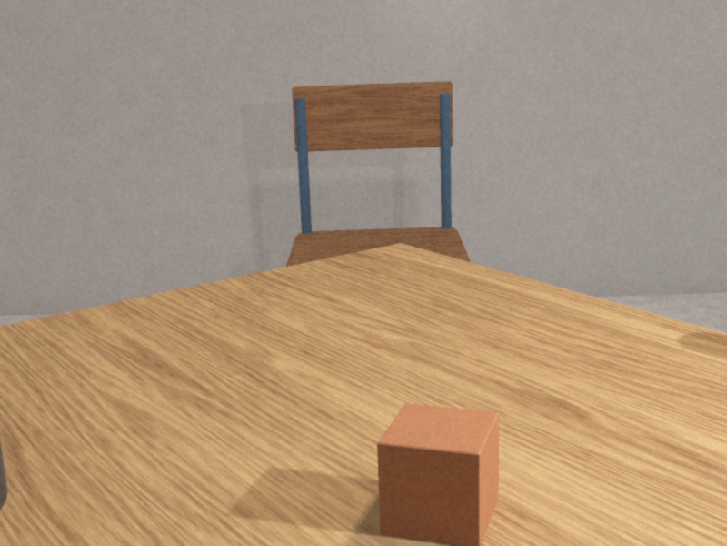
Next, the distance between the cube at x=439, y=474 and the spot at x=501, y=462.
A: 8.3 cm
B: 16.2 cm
A

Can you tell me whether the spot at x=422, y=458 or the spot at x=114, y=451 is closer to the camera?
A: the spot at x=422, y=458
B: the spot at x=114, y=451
A

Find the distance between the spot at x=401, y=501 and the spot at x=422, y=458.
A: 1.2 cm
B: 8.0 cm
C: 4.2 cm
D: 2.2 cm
D

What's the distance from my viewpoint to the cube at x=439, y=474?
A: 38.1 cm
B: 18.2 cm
A

